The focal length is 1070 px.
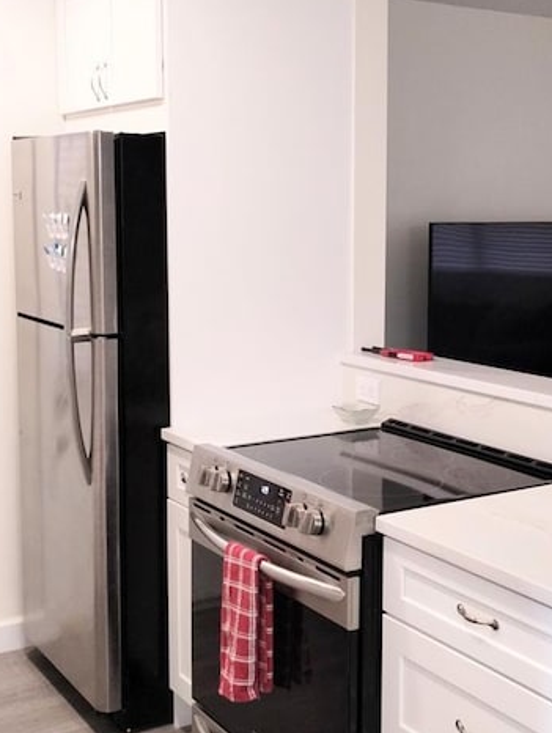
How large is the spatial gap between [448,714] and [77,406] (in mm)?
1527

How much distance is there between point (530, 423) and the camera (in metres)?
2.75

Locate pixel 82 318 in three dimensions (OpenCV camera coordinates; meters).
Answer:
(-0.55, -0.14, 3.11)

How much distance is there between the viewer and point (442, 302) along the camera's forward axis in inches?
168

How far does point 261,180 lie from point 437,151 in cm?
147

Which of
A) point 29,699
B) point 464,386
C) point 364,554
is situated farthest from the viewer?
point 29,699

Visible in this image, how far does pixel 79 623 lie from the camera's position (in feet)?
10.7

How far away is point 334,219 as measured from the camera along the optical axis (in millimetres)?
3372

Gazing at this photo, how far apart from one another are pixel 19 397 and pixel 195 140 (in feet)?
3.72

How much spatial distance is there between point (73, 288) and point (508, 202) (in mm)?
2278

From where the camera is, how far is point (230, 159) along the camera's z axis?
10.4 feet

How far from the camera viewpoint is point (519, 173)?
4.67 metres

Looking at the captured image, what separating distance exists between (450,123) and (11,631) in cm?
263

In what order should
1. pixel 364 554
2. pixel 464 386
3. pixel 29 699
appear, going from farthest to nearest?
pixel 29 699, pixel 464 386, pixel 364 554

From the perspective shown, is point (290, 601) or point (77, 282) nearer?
point (290, 601)

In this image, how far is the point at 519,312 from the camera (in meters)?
4.31

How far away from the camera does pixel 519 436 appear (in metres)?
2.78

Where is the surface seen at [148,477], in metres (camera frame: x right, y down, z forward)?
(-0.37, 0.32, 3.17)

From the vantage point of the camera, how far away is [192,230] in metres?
3.13

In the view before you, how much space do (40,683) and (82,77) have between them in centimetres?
197

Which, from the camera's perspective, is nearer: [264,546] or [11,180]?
[264,546]

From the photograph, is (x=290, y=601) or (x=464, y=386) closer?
(x=290, y=601)

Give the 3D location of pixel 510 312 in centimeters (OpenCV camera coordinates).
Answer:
(95, -22, 430)
